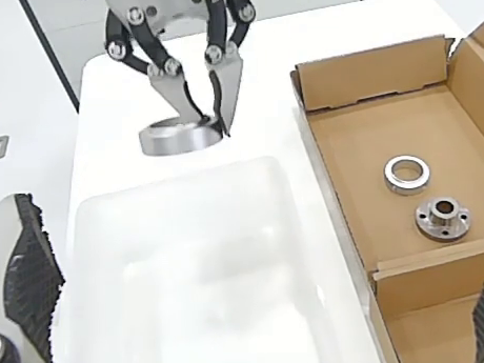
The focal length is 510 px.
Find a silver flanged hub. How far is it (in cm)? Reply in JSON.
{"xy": [443, 220], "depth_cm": 51.9}
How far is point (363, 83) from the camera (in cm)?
67.2
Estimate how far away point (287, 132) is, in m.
0.659
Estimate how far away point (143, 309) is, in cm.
49.7
